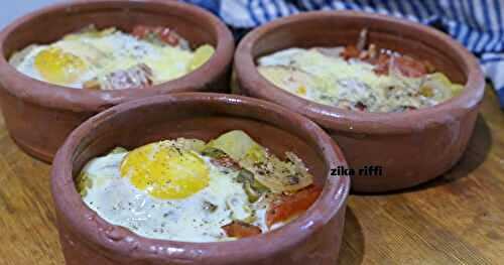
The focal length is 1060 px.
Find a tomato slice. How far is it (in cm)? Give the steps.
Location: (291, 205)
Edge pixels: (266, 219), (321, 188)
Apparent size = sqrt((321 - 266)^2 + (219 - 188)^2) = 63 px
True size ≈ 2.9 cm
Distance from the camera = focal length * true size / apparent size = 1060 * 2.9 / 63 = 48.8 cm
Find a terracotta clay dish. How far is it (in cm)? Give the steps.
Location: (370, 130)
Edge pixels: (249, 33), (467, 140)
Apparent size = sqrt((467 - 249)^2 + (140 - 33)^2) = 243 px
True size ≈ 13.0 cm
Distance from the camera = focal length * true size / apparent size = 1060 * 13.0 / 243 = 56.7 cm
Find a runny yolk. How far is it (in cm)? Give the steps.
Location: (165, 170)
Edge pixels: (122, 163), (209, 178)
Apparent size = sqrt((209 - 122)^2 + (178 - 163)^2) = 88 px
True size ≈ 4.2 cm
Distance from the camera = focal length * true size / apparent size = 1060 * 4.2 / 88 = 50.6 cm
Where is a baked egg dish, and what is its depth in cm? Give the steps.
Location: (197, 188)
Edge pixels: (78, 188), (320, 188)
Apparent size = 320 - 78 = 242 px
True size ≈ 11.6 cm
Distance from the camera = focal length * true size / apparent size = 1060 * 11.6 / 242 = 50.8 cm
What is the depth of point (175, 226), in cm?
48.5
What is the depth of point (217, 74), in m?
0.59
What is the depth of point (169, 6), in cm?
67.0
